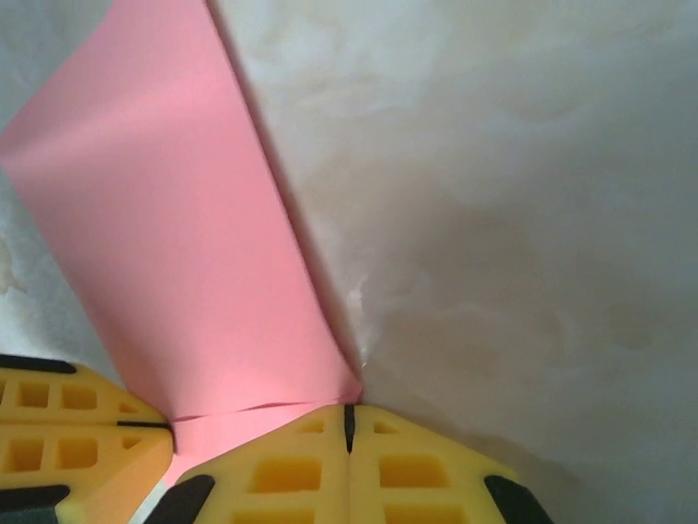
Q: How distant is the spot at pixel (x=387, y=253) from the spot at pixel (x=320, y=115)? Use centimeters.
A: 2.9 cm
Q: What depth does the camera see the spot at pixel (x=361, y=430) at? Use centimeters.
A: 7.8 cm
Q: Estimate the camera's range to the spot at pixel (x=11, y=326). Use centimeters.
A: 20.1 cm
